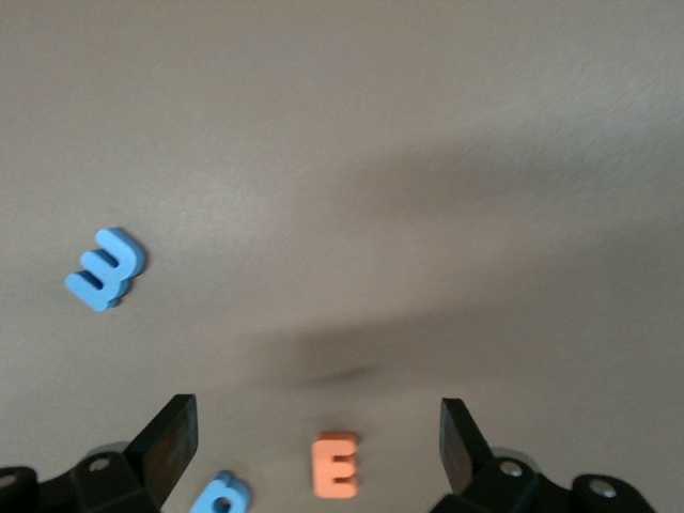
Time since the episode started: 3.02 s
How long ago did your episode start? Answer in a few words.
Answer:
3.02 s ago
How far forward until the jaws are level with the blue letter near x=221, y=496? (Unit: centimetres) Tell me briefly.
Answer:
5 centimeters from the fingertips.
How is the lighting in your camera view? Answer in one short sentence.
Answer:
The lighting is dim and soft, with blurry shadows and reflections on the surface.
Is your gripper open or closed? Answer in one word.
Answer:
Open
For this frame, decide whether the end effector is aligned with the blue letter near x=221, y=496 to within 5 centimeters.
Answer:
no
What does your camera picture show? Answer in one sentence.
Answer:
Two dark gripper fingers reach in over a plain greyish-beige surface with a few blue and orange letter shapes lying on it.
